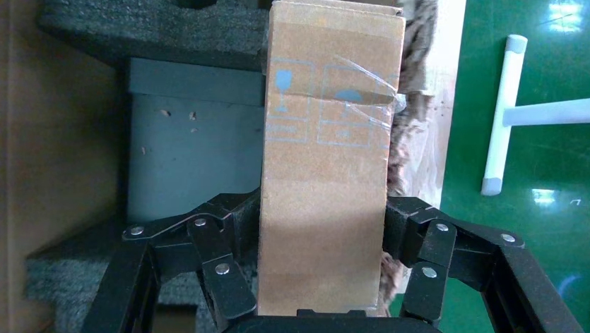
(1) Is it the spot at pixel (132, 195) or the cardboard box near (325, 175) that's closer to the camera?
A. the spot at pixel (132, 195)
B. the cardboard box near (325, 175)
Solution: B. the cardboard box near (325, 175)
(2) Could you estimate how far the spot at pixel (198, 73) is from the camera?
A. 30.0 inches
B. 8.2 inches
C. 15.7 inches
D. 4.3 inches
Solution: C. 15.7 inches
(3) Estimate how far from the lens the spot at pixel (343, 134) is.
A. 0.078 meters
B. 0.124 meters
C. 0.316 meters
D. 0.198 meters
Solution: B. 0.124 meters
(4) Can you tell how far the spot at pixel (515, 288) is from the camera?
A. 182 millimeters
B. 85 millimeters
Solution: B. 85 millimeters
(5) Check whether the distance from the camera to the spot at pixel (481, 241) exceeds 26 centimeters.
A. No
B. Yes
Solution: A. No
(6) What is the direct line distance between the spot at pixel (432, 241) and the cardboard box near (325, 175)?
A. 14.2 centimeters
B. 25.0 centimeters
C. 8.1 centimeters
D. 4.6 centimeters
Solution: D. 4.6 centimeters
